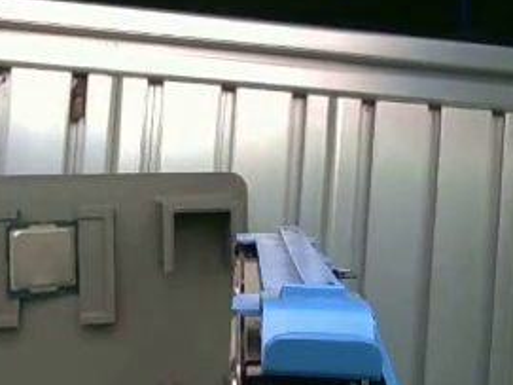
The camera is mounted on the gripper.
Prompt: Can you measure the grey parts tray at pixel [35, 323] to the square silver processor chip at pixel [42, 251]?
Response: About 3.8cm

Prompt: 7cm of clearance, enough for the square silver processor chip at pixel [42, 251]? Reply YES or NO.
Response: YES

Prompt: i need the depth for the square silver processor chip at pixel [42, 251]
Response: About 37.8cm

Prompt: distance from camera to the grey parts tray at pixel [35, 323]?
Response: About 38.3cm

